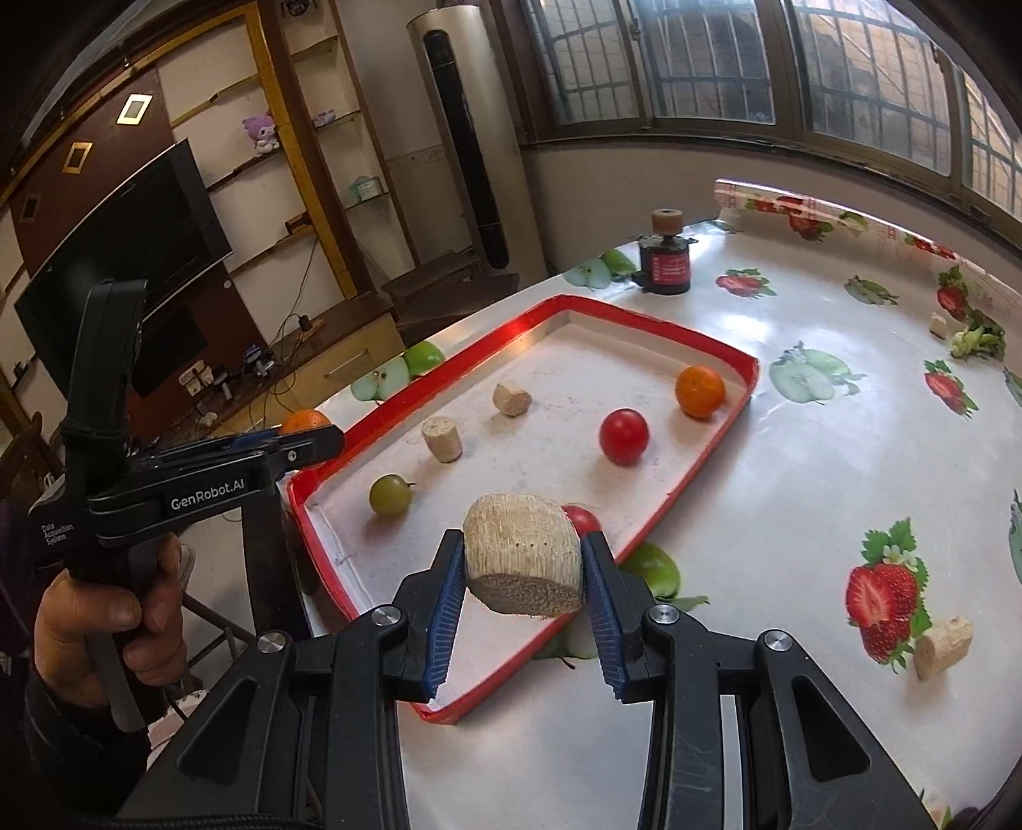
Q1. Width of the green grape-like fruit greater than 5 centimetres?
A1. no

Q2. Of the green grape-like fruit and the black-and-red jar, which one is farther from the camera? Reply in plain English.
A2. Farther: the black-and-red jar

